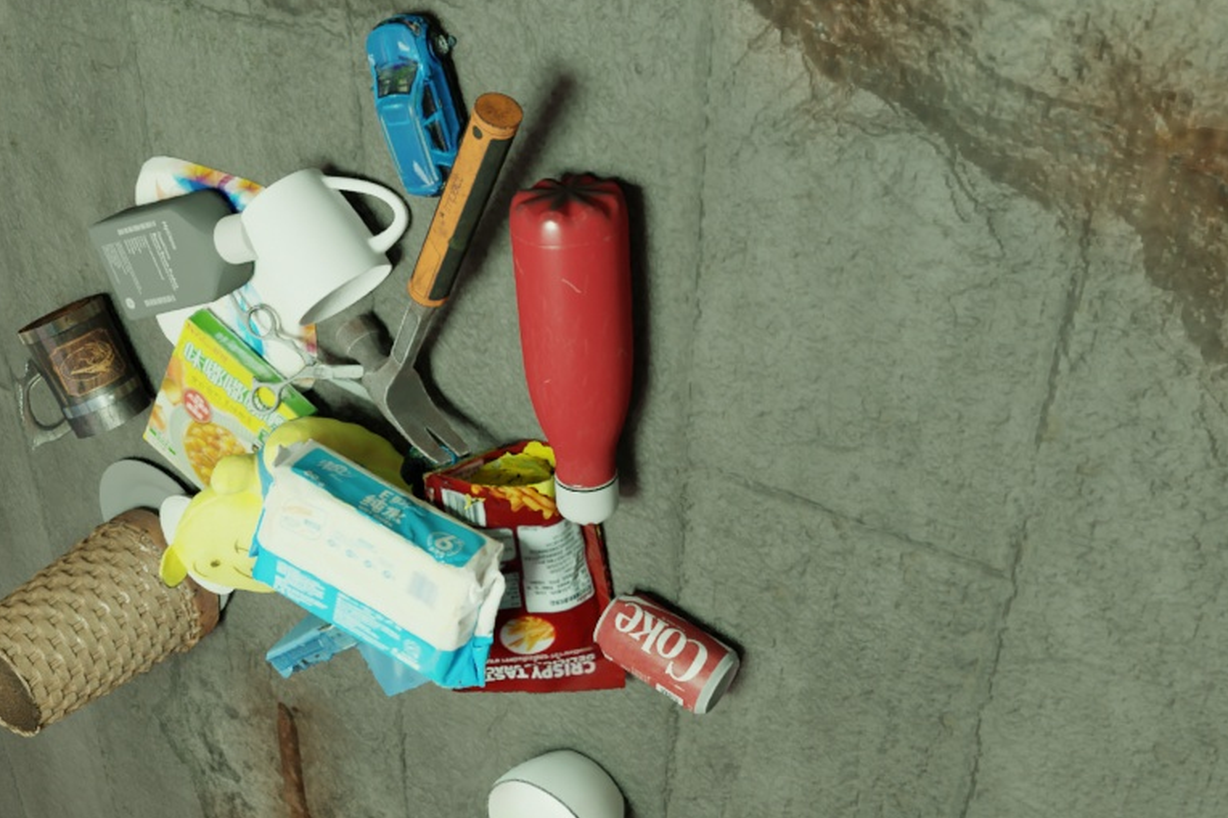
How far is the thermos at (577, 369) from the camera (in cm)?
96.7
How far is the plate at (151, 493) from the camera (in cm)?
145.4
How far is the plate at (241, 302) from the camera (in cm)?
120.1
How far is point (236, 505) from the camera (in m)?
1.158
